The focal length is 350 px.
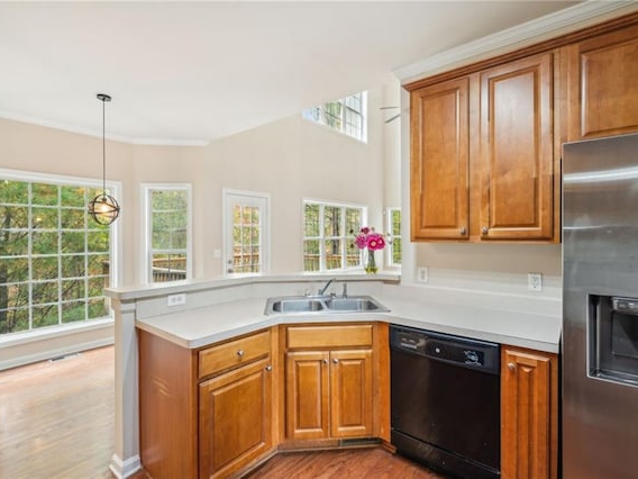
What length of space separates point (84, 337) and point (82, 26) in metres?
3.55

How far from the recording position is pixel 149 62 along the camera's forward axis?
8.19ft

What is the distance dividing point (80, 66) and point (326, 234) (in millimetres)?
4526

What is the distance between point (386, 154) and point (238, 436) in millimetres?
6831

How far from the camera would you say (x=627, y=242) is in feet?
4.40

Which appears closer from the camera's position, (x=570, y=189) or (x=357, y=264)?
(x=570, y=189)

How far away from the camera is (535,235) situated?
6.26ft

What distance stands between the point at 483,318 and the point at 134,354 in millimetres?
2015

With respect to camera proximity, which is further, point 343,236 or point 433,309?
point 343,236

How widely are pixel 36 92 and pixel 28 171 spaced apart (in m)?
1.06

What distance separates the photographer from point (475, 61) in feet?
7.44

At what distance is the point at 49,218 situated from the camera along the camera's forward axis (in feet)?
12.9

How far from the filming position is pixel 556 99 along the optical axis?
1.85 meters

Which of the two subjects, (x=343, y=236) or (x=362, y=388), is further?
(x=343, y=236)

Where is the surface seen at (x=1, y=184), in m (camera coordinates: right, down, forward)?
(-3.31, -0.57, 3.57)

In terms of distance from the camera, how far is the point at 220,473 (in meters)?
1.78

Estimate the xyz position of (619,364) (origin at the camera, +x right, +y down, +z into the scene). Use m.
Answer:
(1.19, 0.50, 1.41)

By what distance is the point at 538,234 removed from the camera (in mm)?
1894

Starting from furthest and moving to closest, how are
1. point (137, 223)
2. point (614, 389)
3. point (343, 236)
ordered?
point (343, 236) → point (137, 223) → point (614, 389)

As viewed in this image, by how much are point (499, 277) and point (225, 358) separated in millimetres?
1765

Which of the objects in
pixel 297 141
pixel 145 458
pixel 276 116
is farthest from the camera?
pixel 297 141

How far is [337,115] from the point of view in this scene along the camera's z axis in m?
6.83

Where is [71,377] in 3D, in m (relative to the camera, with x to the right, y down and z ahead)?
(-2.42, 1.34, 3.35)
